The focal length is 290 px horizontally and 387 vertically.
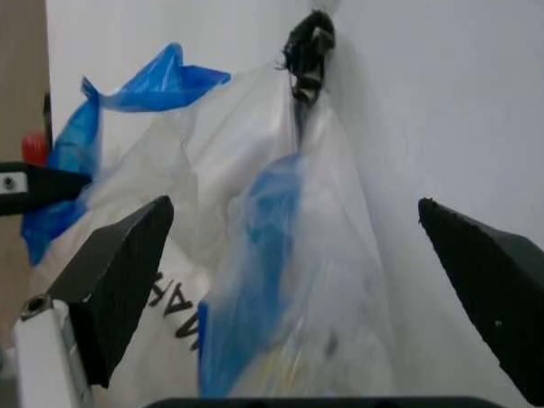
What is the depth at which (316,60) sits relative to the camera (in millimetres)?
302

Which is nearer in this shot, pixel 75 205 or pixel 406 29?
pixel 75 205

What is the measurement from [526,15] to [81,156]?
34.1cm

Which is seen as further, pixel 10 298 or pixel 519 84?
pixel 10 298

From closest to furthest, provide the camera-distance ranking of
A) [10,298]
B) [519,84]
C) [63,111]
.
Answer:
[519,84]
[63,111]
[10,298]

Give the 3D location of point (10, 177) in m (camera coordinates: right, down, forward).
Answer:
(-0.153, -0.011, 0.165)

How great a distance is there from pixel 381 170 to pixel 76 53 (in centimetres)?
70.2

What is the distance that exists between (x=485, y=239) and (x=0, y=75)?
7.345ft

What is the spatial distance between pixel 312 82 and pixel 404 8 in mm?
98

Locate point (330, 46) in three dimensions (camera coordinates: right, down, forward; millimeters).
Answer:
(60, -121, 301)

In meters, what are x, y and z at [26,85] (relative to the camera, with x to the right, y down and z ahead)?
(-1.455, -0.527, 1.676)

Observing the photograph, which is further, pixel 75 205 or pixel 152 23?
pixel 152 23

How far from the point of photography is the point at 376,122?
30.4 centimetres

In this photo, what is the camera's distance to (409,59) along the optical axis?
28.1cm

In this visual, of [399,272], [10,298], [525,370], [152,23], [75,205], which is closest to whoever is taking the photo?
[525,370]

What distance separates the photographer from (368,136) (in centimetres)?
31.0

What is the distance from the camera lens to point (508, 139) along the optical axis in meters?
0.25

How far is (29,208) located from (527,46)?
36.8 cm

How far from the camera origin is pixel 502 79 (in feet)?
0.80

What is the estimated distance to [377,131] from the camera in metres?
0.30

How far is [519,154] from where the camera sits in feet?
0.80

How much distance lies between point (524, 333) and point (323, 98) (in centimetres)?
26.0

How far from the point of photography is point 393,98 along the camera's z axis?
11.54 inches
